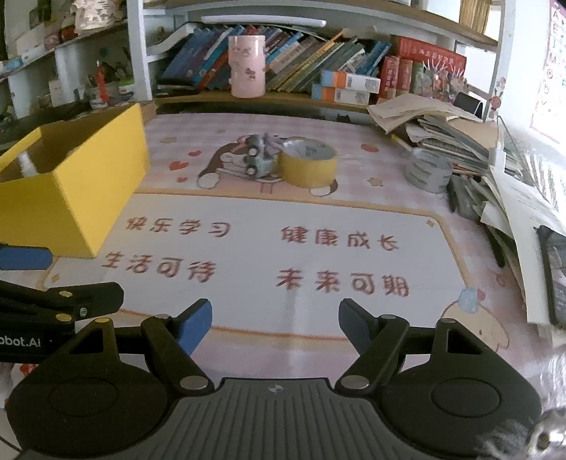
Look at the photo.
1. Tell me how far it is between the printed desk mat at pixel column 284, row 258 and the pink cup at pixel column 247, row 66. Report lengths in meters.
0.508 meters
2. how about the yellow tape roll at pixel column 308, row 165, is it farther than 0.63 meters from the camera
no
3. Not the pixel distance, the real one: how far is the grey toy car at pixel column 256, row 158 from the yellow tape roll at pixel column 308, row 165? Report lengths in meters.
0.071 meters
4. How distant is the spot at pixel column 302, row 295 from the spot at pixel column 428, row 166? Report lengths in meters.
0.300 meters
